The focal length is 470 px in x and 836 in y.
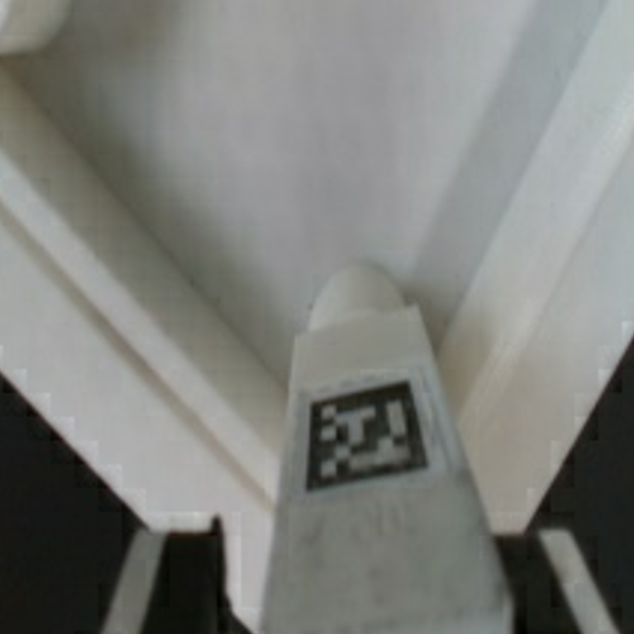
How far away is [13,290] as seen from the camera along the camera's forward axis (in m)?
0.109

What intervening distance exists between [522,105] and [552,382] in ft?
0.141

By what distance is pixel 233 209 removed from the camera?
0.133m

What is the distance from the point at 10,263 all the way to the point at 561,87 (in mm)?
139

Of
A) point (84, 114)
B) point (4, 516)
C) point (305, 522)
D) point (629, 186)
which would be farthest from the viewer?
point (4, 516)

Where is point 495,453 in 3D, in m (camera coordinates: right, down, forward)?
(0.046, 0.020, 0.120)

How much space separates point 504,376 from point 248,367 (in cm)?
6.8

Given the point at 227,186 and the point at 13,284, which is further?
the point at 227,186

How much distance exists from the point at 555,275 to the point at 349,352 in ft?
0.168

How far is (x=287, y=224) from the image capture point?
134 millimetres

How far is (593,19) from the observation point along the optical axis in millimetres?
122

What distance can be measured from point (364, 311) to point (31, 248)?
0.261 ft

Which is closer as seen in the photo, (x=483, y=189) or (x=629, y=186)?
(x=629, y=186)

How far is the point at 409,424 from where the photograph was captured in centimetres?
7.7

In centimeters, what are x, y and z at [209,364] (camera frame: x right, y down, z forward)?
(-2.8, 0.7, 12.1)

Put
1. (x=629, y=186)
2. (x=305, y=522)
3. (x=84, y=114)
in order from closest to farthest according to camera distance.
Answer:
1. (x=305, y=522)
2. (x=629, y=186)
3. (x=84, y=114)

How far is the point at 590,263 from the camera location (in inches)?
4.36

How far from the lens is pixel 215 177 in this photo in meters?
0.132

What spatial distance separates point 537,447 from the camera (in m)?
0.120

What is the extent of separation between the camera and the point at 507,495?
0.402 feet

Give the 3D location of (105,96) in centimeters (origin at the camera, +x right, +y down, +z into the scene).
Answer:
(-5.7, -3.4, 12.8)

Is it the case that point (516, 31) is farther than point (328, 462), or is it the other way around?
point (516, 31)

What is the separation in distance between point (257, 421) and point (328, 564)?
65 millimetres
